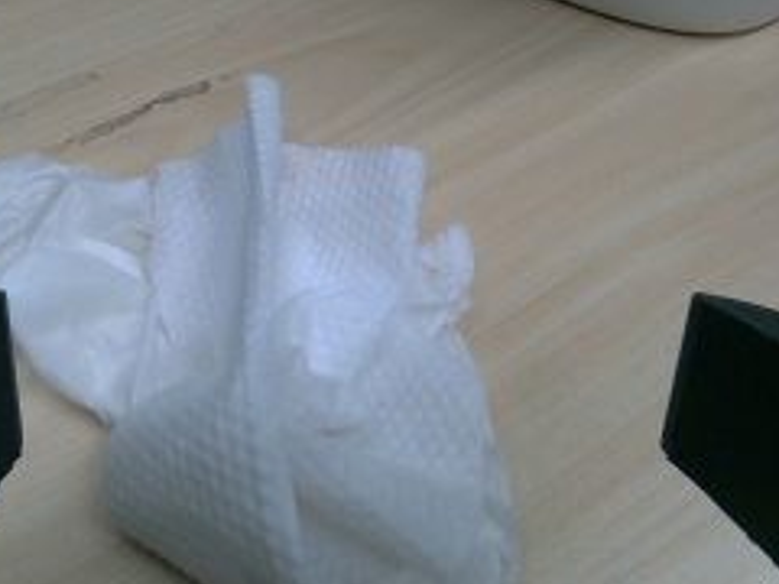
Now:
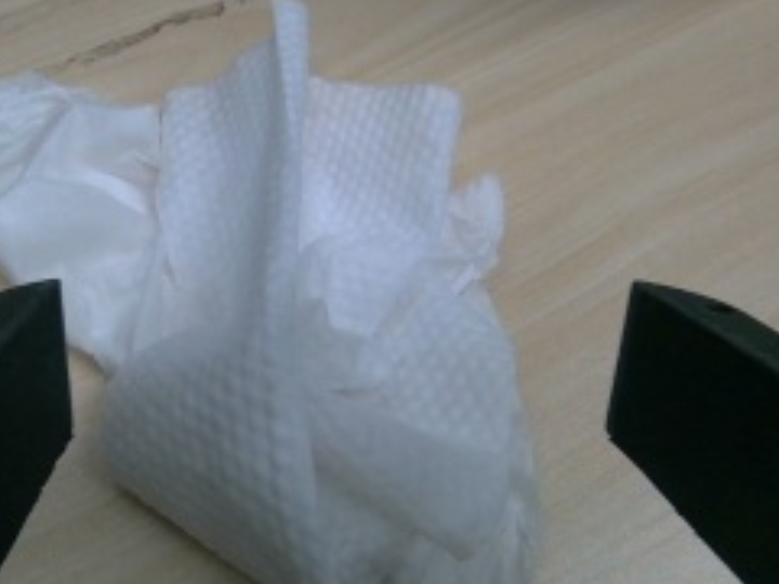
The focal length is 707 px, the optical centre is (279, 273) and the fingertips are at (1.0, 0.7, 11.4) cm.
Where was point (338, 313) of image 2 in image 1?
[317, 359]
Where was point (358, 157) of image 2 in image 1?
[335, 215]
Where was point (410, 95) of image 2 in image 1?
[378, 156]
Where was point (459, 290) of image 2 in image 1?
[433, 333]
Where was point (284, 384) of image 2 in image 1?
[264, 424]
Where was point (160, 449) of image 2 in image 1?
[156, 492]
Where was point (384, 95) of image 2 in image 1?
[355, 158]
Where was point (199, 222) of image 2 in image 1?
[189, 282]
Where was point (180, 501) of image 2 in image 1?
[176, 541]
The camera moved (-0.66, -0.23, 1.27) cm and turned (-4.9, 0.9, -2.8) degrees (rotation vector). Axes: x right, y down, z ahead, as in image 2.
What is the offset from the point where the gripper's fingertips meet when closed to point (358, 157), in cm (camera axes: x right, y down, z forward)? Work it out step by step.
Match in image 1: (335, 215)
Lens distortion: small
Corrected for the turn = (335, 215) rotated by (4.9, -0.9, 2.8) degrees = (329, 156)
Parallax in x = 329 − 358 = -29 px
Pixels from centre = 329 − 279 = 50 px
Depth = (focal length × move right − pixels from centre × move ahead) / parallax = (707 × (-0.66) − 50 × 1.27) / (-29) = (-466.62 − 63.5) / (-29) = -530.12 / (-29) = 18.3 cm
Right of the camera = (x − centre x) × depth / focal length = (358 − 279) × 18.3 / 707 = 2.0 cm
Down from the camera = (y − centre y) × depth / focal length = (157 − 273) × 18.3 / 707 = -3.0 cm
Offset = (right, down, depth) − fingertips = (2.0, -3.0, 18.3) − (1.0, 0.7, 11.4) = (1.0, -3.7, 6.9) cm
Would closing now pinch that exact spot? no
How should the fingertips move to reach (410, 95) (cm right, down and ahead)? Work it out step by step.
Match in image 1: (378, 156)
Lens distortion: small
Corrected for the turn = (378, 156) rotated by (4.9, -0.9, 2.8) degrees = (376, 98)
Parallax in x = 376 − 410 = -34 px
Pixels from centre = 376 − 279 = 97 px
Depth = (focal length × move right − pixels from centre × move ahead) / parallax = (707 × (-0.66) − 97 × 1.27) / (-34) = (-466.62 − 123.19) / (-34) = -589.81 / (-34) = 17.3 cm
Right of the camera = (x − centre x) × depth / focal length = (410 − 279) × 17.3 / 707 = 3.2 cm
Down from the camera = (y − centre y) × depth / focal length = (95 − 273) × 17.3 / 707 = -4.4 cm
Offset = (right, down, depth) − fingertips = (3.2, -4.4, 17.3) − (1.0, 0.7, 11.4) = (2.2, -5.1, 5.9) cm
Would closing now pinch that exact spot? no
